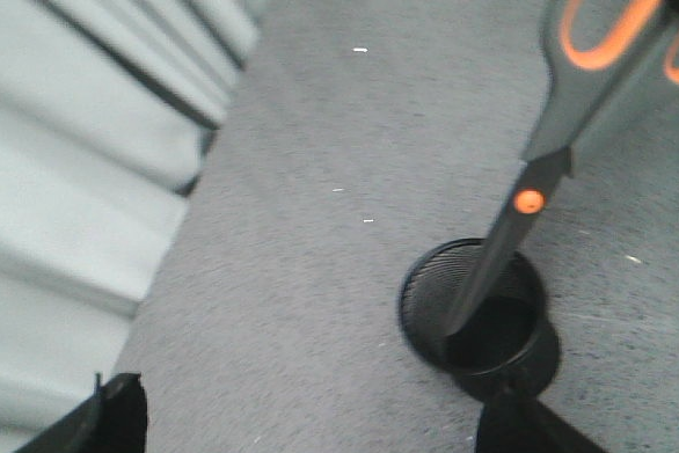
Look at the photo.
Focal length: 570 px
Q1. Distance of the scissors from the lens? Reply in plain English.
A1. It's roughly 198 mm from the lens.

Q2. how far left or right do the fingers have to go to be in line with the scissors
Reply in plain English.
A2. Approximately 102 mm to the right.

